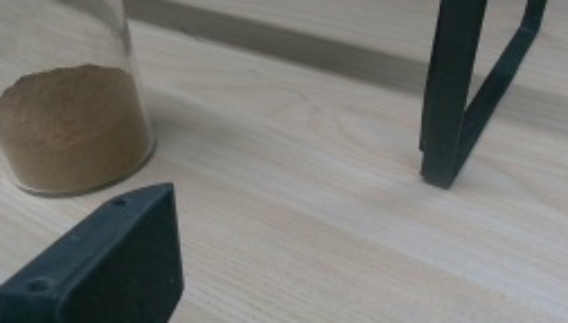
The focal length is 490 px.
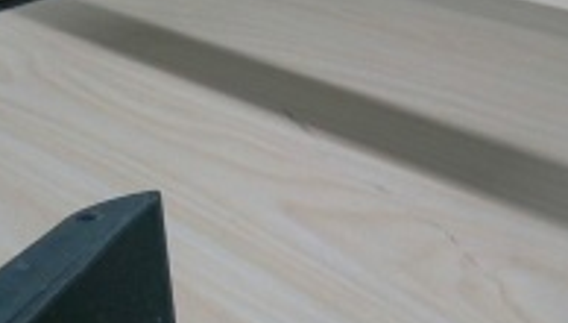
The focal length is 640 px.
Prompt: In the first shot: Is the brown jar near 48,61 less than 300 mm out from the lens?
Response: yes

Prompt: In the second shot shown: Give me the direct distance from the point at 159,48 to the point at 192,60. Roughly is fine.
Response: 29 mm

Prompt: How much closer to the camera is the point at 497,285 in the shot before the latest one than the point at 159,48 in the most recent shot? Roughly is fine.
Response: 261 mm

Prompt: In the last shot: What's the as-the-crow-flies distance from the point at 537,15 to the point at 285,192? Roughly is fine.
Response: 220 mm

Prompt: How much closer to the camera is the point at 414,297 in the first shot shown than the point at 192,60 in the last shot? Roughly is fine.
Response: 242 mm

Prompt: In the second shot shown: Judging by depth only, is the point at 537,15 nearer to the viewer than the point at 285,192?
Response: no

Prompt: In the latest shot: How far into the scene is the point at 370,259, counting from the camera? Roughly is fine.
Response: 205 mm

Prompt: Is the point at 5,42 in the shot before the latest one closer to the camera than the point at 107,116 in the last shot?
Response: yes

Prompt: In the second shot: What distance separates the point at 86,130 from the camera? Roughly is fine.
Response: 303 mm

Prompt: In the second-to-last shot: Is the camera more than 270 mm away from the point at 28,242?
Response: no

